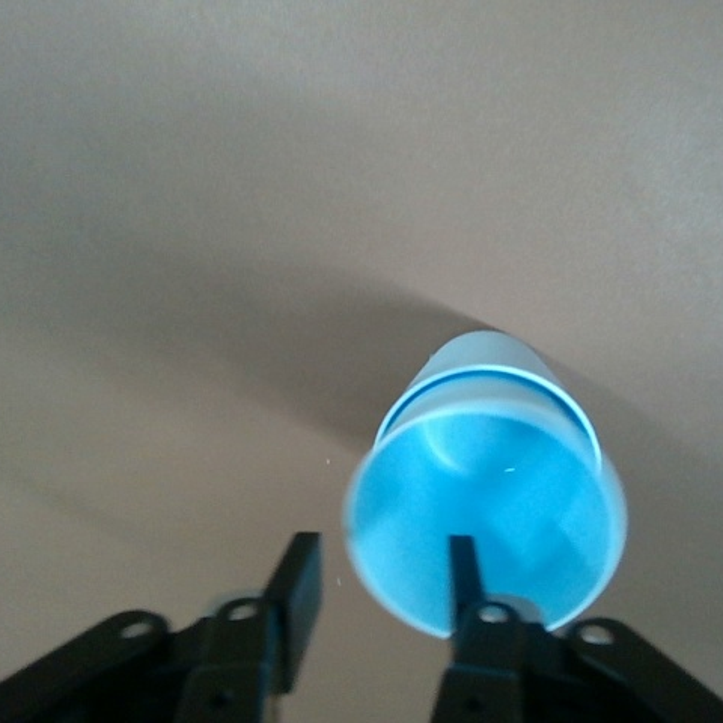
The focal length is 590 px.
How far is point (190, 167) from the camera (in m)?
0.255
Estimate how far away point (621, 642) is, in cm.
10.7
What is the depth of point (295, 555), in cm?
14.7
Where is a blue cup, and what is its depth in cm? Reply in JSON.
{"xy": [485, 452], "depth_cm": 27.6}
